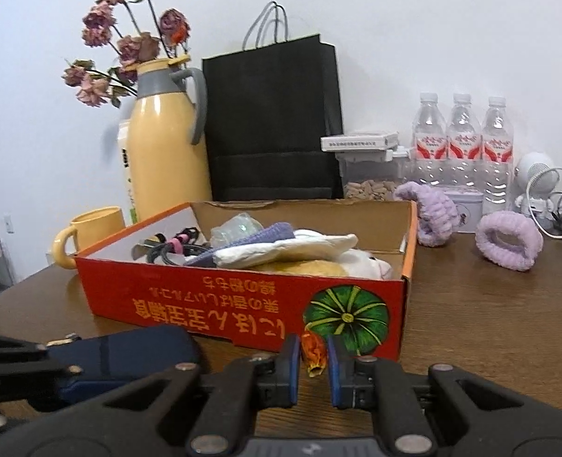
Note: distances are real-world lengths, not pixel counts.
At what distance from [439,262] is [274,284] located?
253 mm

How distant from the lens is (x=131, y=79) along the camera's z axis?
0.590 meters

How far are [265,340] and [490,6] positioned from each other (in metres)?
0.682

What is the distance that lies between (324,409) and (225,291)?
11.2 cm

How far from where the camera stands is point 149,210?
21.73 inches

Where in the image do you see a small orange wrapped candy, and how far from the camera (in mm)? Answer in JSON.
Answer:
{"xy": [315, 351], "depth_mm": 126}

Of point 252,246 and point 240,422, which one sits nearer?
point 240,422

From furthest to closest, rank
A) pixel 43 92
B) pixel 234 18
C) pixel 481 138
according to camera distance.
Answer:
1. pixel 43 92
2. pixel 234 18
3. pixel 481 138

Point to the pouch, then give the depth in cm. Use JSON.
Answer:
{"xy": [126, 353], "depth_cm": 22.1}

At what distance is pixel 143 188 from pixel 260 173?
21.1 cm

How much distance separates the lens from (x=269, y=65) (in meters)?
0.568

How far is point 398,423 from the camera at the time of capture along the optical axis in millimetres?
58

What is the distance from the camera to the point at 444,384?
0.241 ft

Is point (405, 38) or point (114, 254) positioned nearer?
point (114, 254)

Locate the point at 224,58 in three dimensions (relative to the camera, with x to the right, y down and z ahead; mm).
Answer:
(-114, -327, 606)

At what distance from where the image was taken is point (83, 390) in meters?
0.158

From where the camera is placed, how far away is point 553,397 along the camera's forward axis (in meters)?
0.157

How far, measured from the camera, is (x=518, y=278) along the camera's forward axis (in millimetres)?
324

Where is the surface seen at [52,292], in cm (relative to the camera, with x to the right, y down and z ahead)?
(-33.9, 8.4, 42.3)
